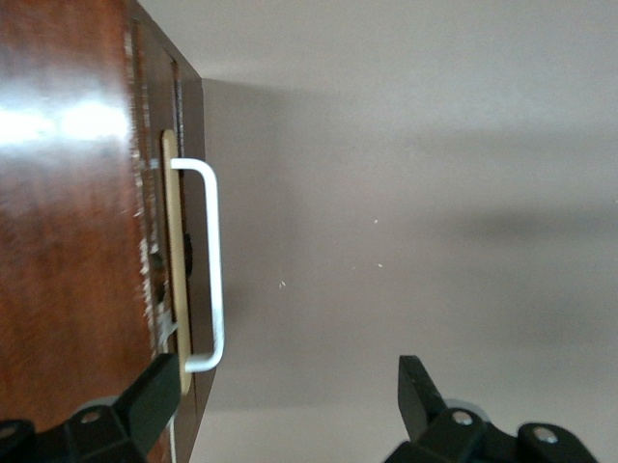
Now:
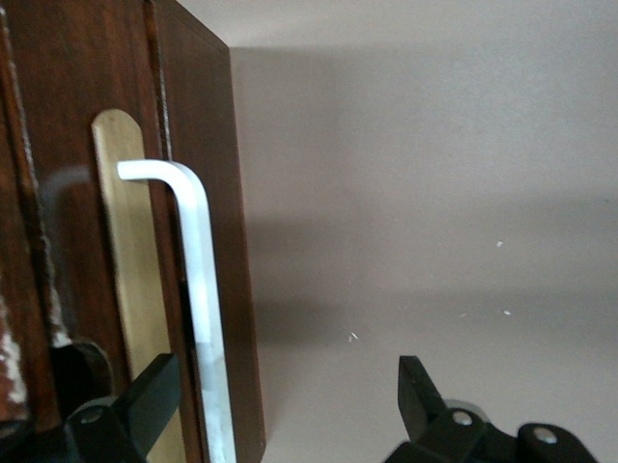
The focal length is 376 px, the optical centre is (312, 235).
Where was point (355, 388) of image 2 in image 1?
[283, 320]
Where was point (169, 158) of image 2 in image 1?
[183, 156]
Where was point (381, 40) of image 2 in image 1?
[306, 86]
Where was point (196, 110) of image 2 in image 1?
[190, 125]
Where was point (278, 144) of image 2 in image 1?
[234, 148]
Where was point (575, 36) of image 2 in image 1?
[417, 99]
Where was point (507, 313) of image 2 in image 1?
[380, 265]
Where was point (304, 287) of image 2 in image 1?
[249, 250]
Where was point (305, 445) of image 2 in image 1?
[246, 365]
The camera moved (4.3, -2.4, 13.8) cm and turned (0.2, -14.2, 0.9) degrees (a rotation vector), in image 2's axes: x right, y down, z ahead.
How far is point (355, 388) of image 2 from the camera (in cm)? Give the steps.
Same point in image 1: (283, 320)
Lens distortion: small
With the camera's turn undone = (283, 320) rotated by (-0.2, 14.2, -0.9) degrees = (378, 322)
Parallax in y = 322 − 388 = -66 px
Pixels from centre = 322 − 235 = 87 px
Depth = (focal length × move down − pixels from centre × move ahead) ÷ parallax = (376 × (-2.4) − 87 × 13.8) ÷ (-66) = (-902.4 − 1200.6) ÷ (-66) = -2103 ÷ (-66) = 31.9 cm
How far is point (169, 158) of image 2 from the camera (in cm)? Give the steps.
Same point in image 1: (183, 156)
Lens distortion: small
With the camera's turn undone = (183, 156) rotated by (-0.2, 14.2, -0.9) degrees = (280, 163)
Parallax in x = 280 − 169 = 111 px
Pixels from centre = 280 − 312 = -32 px
Depth = (focal length × move right − pixels from centre × move ahead) ÷ parallax = (376 × 4.3 − (-32) × 13.8) ÷ 111 = (1616.8 − (-441.6)) ÷ 111 = 2058.4 ÷ 111 = 18.5 cm
